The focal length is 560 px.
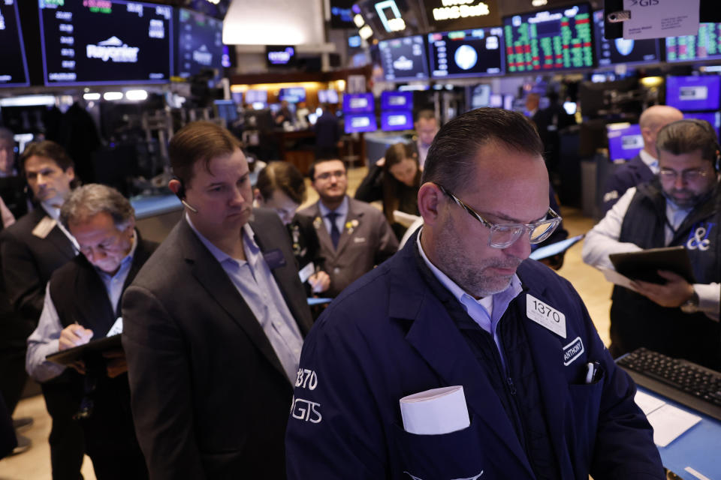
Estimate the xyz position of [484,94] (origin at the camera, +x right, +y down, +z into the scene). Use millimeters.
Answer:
(2080, -2432, 9305)

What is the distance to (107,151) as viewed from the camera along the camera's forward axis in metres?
5.09

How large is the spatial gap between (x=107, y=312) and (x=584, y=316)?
5.86 feet

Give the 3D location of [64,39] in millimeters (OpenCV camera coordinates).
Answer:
(-2500, -1700, 4703)

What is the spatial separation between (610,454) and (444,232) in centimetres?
65

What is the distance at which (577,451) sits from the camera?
4.14 feet

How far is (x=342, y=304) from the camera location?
1190 millimetres

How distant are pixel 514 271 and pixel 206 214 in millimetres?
1046

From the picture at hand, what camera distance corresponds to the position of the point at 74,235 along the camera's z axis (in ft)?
7.09

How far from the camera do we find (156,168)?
5434 millimetres

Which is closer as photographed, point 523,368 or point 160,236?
point 523,368

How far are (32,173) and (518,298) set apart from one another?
3065mm

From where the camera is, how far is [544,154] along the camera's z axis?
1227 mm

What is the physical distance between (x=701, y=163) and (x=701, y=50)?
13.1ft

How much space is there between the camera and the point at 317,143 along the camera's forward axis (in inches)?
516

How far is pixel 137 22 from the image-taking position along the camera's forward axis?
5.06 meters

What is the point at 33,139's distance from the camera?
5215mm

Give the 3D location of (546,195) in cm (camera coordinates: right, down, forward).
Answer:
(39, -9, 117)

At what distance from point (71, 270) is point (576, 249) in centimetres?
582

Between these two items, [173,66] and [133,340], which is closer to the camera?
[133,340]

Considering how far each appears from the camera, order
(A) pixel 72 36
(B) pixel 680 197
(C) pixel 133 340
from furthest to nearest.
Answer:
(A) pixel 72 36, (B) pixel 680 197, (C) pixel 133 340

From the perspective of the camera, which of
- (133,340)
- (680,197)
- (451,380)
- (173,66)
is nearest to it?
(451,380)

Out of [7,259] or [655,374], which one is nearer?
[655,374]
